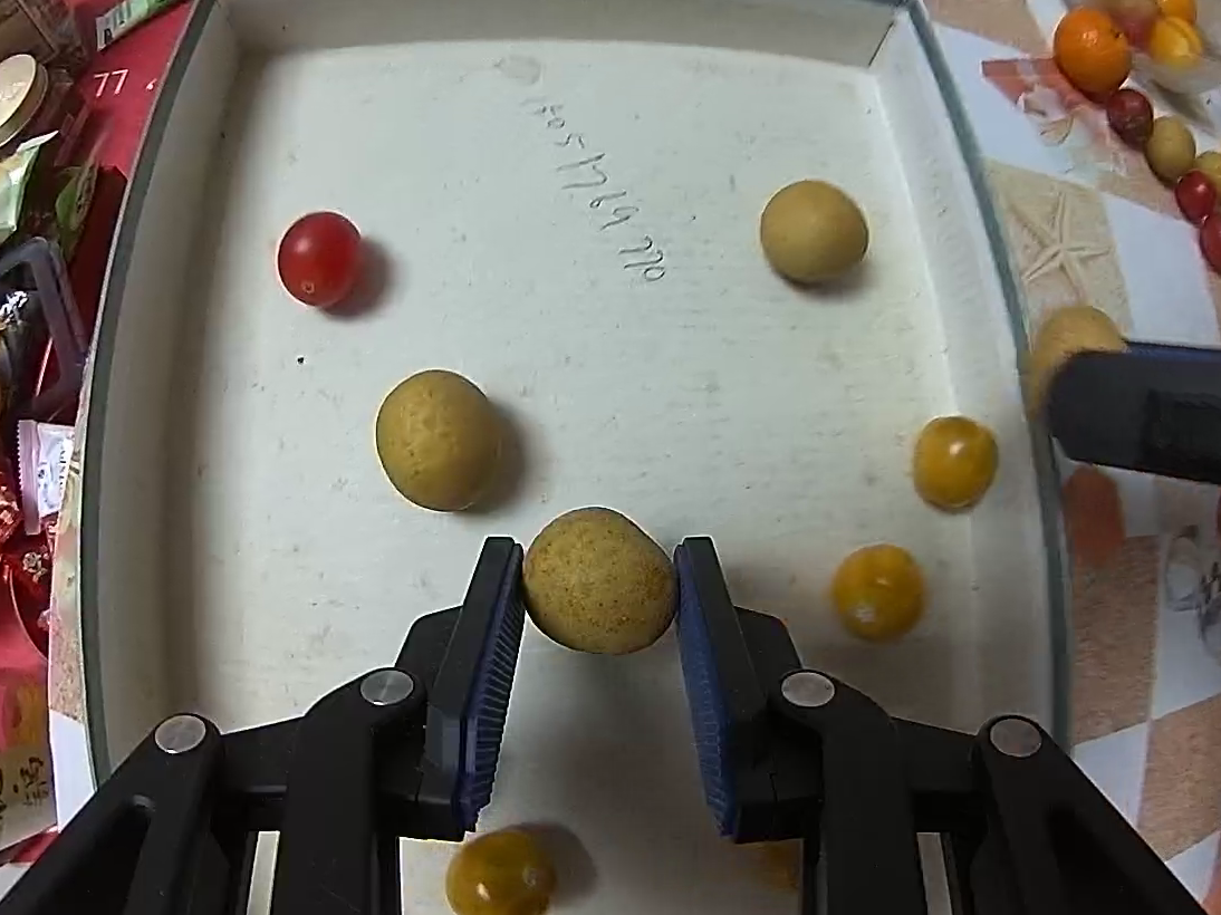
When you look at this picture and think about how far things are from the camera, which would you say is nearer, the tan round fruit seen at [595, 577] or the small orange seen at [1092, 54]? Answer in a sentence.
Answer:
That's the tan round fruit.
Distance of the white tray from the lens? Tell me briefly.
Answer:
Approximately 13.9 cm.
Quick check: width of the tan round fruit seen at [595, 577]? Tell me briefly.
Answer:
2.5 cm wide.
